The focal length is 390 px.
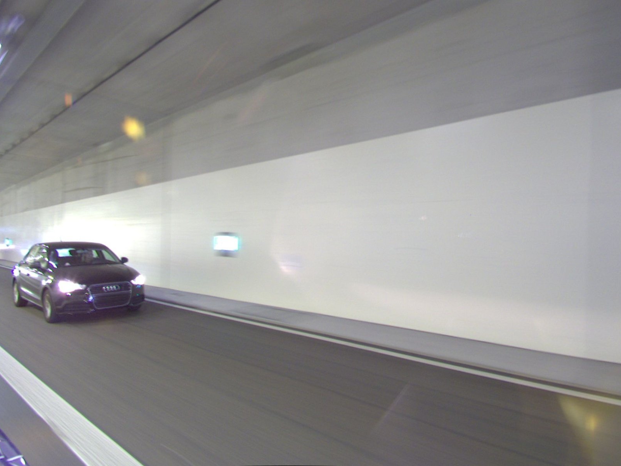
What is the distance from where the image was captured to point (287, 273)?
7708 millimetres

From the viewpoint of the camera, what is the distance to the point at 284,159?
7.87m

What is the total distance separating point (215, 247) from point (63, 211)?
11833mm

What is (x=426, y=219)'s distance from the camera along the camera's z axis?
591 cm

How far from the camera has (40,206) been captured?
65.0 ft

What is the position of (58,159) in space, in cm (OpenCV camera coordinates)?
(-1079, -307, 1600)

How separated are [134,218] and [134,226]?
29cm

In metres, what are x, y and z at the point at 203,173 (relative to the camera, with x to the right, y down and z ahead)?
(-2.76, -1.47, 9.76)

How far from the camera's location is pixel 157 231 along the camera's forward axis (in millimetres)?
11244

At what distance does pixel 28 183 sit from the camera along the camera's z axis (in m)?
21.7

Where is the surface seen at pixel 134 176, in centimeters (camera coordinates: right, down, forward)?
(-575, -178, 1230)

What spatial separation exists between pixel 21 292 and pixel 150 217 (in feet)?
13.9

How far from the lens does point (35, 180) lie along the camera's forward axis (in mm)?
20539

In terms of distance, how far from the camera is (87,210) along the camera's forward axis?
15064 millimetres

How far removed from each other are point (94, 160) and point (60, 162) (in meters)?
3.33

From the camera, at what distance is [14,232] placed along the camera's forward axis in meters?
23.8

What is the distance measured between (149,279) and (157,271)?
554 millimetres

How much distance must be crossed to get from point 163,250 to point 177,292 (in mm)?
1397
